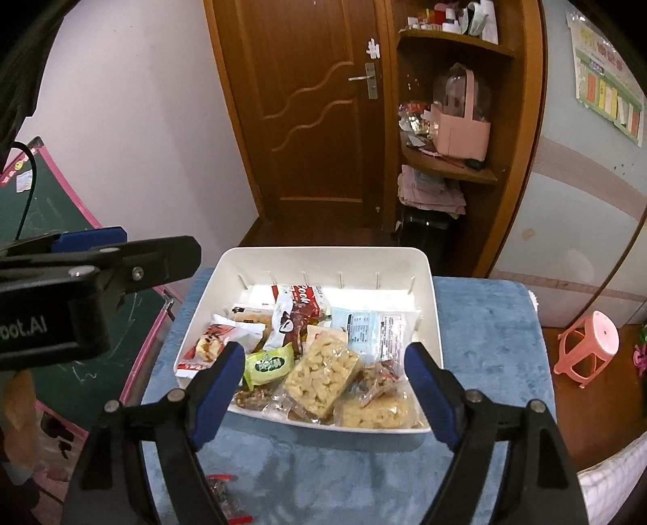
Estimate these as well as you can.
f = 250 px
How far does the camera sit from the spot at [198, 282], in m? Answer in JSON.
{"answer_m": 0.460}
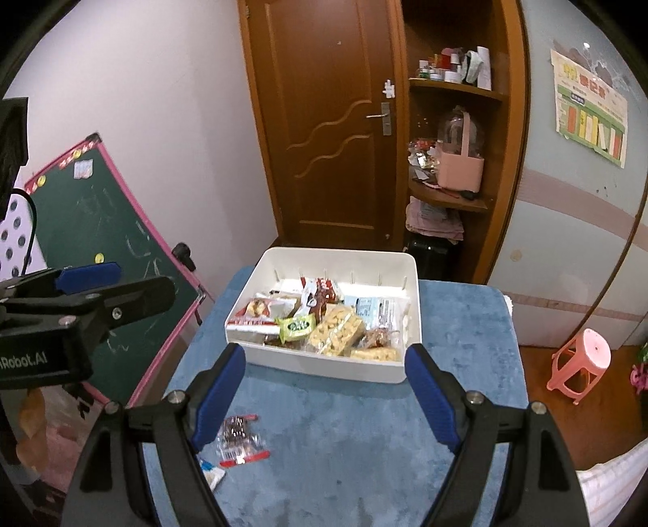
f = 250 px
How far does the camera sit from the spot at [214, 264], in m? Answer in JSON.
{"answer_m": 1.219}
